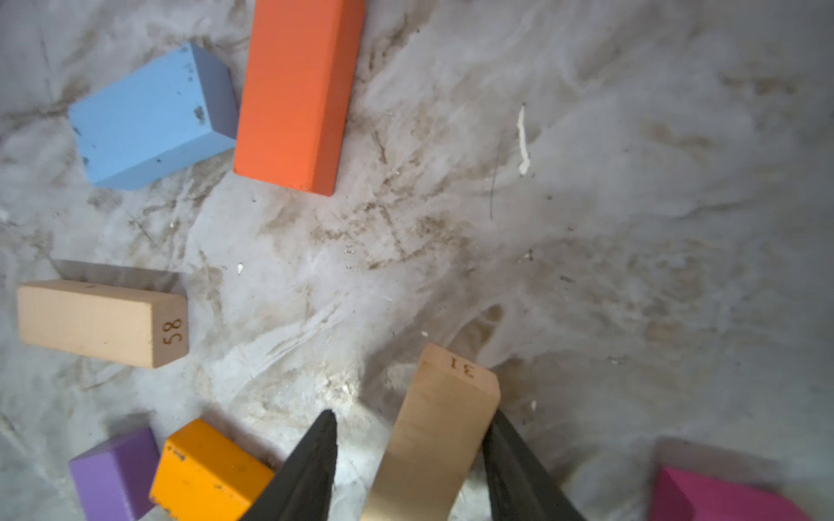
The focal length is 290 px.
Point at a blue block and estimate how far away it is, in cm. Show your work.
Pixel: (149, 117)
Edges: (77, 152), (232, 85)
Span in pixels = sqrt((232 - 77)^2 + (152 - 85)^2) = 169 px
True span ≈ 6.4 cm
Distance = focal length * true span / span in pixels = 290 * 6.4 / 169 = 11.0 cm
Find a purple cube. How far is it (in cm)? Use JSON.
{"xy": [113, 473], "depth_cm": 12.0}
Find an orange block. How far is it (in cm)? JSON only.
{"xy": [207, 473], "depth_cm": 10.9}
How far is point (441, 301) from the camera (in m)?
0.098
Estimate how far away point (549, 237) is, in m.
0.089
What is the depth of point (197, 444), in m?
0.115
